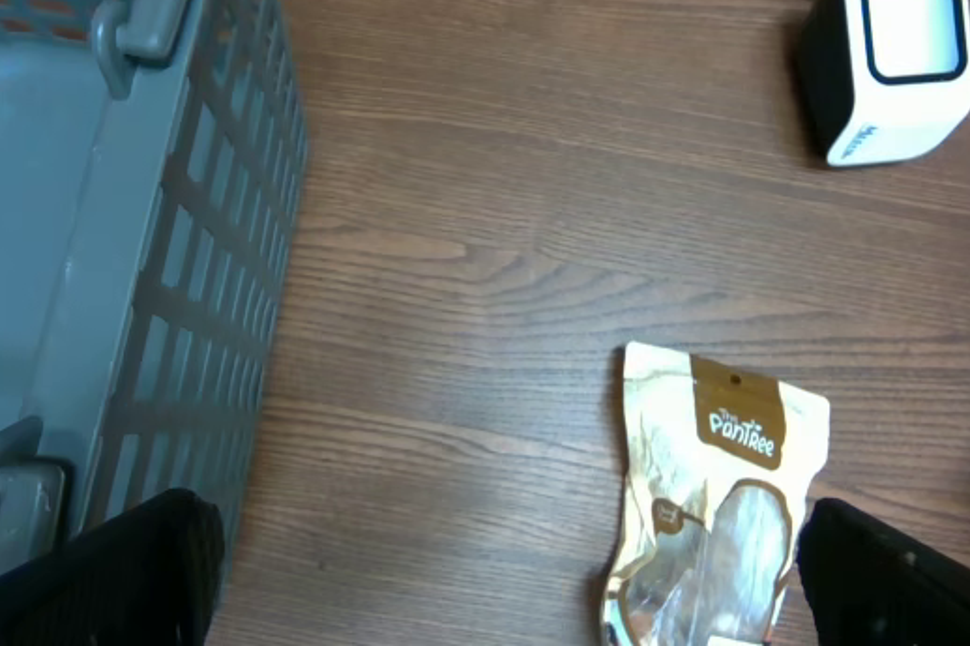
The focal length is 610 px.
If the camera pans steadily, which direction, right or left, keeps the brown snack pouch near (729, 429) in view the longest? right
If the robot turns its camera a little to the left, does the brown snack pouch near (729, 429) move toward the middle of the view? no
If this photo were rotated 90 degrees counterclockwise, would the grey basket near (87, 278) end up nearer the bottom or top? bottom
